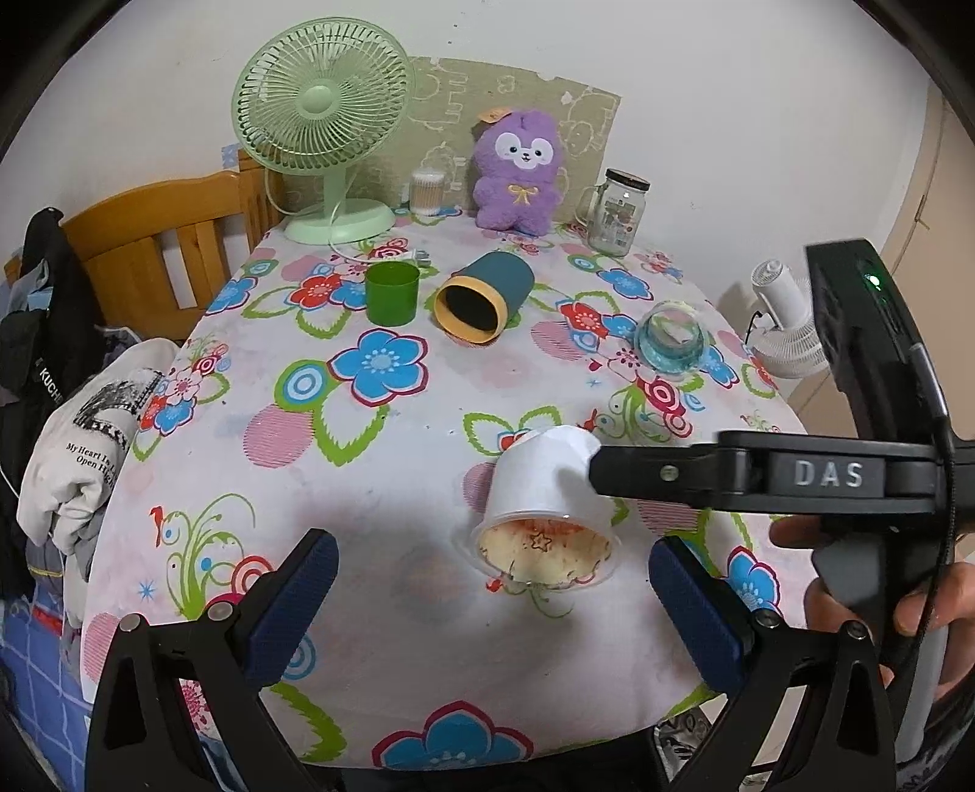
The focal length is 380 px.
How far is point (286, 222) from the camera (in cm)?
48.8
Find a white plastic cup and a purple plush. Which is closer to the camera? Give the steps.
White plastic cup: pixel (540, 479), depth ≈ 17.4 cm
Purple plush: pixel (519, 152), depth ≈ 46.1 cm
Compare the depths: 17.4 < 46.1
Closer to the camera: white plastic cup
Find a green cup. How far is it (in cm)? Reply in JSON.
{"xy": [394, 312], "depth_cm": 32.8}
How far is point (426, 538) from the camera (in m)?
0.215
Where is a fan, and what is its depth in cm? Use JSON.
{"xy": [787, 348], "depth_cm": 65.2}
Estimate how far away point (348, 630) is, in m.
0.170
